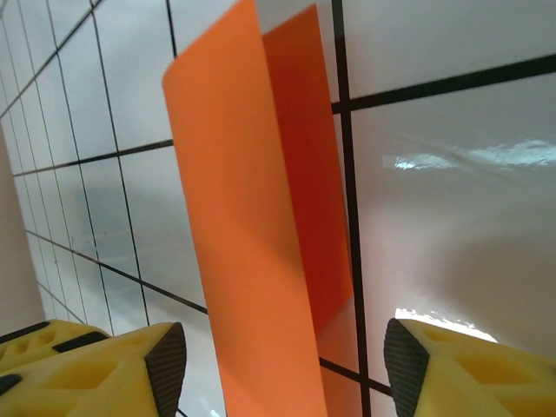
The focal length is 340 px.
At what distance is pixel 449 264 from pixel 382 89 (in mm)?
55

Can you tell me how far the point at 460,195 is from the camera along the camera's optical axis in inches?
3.65

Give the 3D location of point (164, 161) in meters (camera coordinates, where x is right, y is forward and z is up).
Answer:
(-0.067, 0.204, 0.030)

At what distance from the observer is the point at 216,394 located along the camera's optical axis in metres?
0.216

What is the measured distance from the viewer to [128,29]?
0.206m

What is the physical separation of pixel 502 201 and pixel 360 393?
8.9 centimetres

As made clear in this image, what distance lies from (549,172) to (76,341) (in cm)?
19.9

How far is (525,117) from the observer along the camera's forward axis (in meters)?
0.079

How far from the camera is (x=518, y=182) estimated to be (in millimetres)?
83

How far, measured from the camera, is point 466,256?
0.094 meters

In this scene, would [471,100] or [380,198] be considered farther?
[380,198]

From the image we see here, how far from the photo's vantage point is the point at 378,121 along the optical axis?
105 mm

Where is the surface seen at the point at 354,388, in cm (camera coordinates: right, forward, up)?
(3.0, 13.3, -6.9)

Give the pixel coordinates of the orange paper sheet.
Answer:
[252, 217]

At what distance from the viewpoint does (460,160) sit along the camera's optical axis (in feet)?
0.298

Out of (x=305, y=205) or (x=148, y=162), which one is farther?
(x=148, y=162)

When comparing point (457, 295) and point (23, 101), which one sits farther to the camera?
point (23, 101)

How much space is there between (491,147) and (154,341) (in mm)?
93
